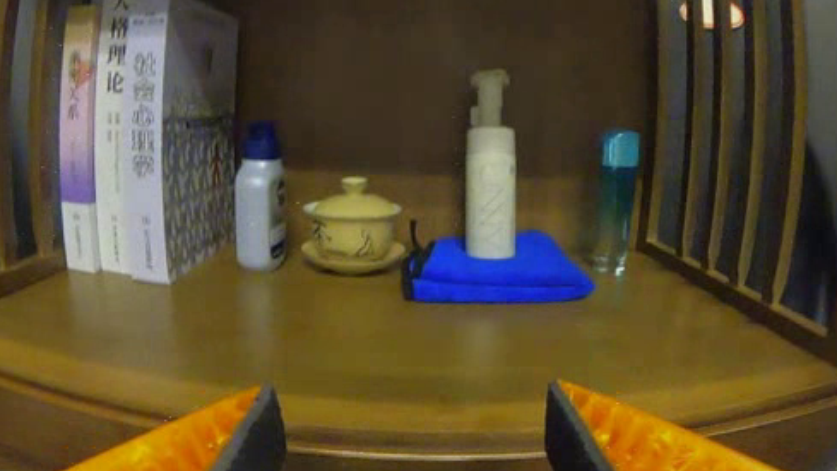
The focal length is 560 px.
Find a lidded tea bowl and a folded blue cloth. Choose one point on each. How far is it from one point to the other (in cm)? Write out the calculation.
Lidded tea bowl: at (353, 225), depth ≈ 43.3 cm
Folded blue cloth: at (497, 269), depth ≈ 41.0 cm
Gap in the image plane ≈ 11.5 cm
Depth gap = 43.3 - 41.0 = 2.3 cm
Straight-line distance = √(gap in the image plane² + depth gap²) = √(11.5² + 2.3²) = 11.7 cm
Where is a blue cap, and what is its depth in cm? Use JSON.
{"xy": [264, 141], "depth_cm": 43.7}
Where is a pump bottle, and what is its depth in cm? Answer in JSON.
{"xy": [490, 168], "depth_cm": 47.2}
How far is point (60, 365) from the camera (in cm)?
24.1
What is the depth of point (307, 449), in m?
0.207
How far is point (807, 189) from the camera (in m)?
0.302
